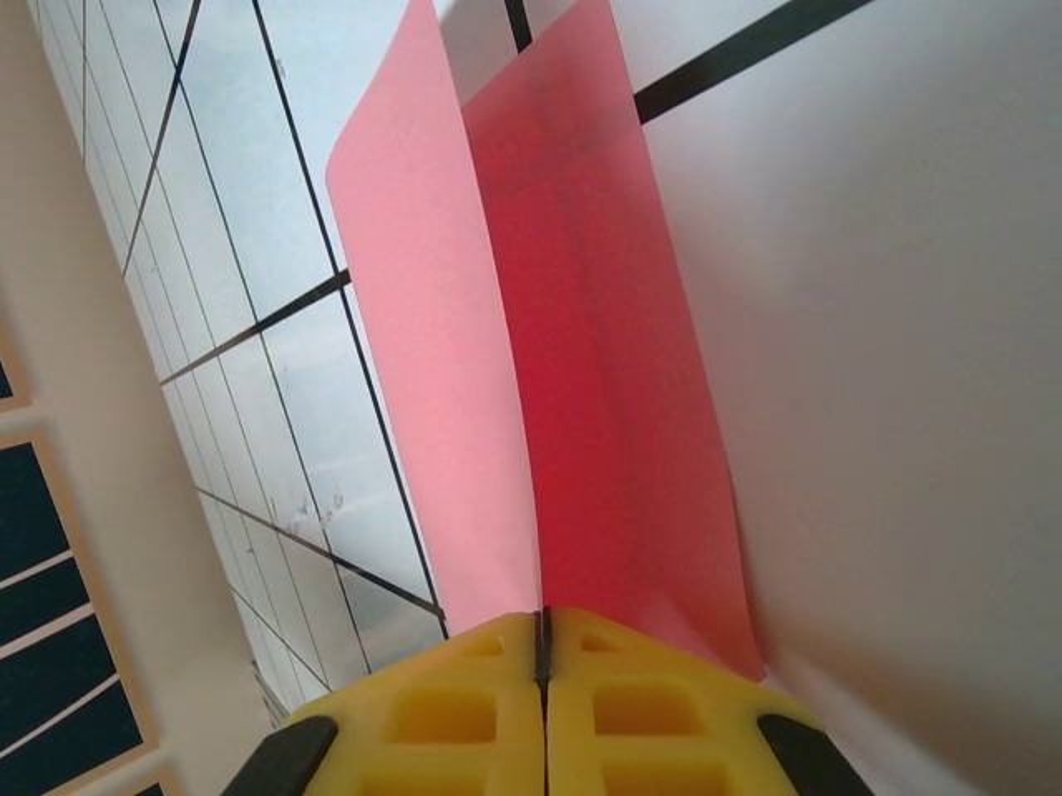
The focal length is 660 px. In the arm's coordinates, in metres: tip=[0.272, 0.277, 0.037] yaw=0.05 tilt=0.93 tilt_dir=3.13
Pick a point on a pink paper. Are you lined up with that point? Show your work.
Pink paper: at (639, 548)
Going straight down, the gripper lands at: (655, 583)
Gap right in the picture ≈ -0.004 m
Gap up in the picture ≈ 0.005 m
Picture right, in the arm's axes = (cos(yaw), sin(yaw)) = (cos(0.05), sin(0.05)) = (0.999, 0.050)
Picture up, in the arm's axes = (-sin(yaw), cos(yaw)) = (-0.050, 0.999)
Move = gap right × picture right + gap up × picture up = -0.004 × (0.999, 0.050) + 0.005 × (-0.050, 0.999) = (-0.004, 0.005) m
Target = tip + move = (0.272, 0.277) + (-0.004, 0.005) = (0.268, 0.282) m
Distance to move = √((-0.004)² + 0.005²) = 0.006 m
Lined up (within 0.02 m)? 0.006 < 0.02, so yes
